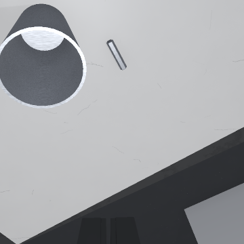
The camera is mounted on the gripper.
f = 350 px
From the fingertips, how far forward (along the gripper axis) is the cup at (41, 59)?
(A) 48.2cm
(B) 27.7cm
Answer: (B)
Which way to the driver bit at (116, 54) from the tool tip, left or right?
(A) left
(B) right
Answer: (B)
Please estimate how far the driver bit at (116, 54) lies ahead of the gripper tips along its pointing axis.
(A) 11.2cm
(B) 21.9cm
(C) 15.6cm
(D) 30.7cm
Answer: (D)
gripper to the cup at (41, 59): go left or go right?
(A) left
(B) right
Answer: (A)
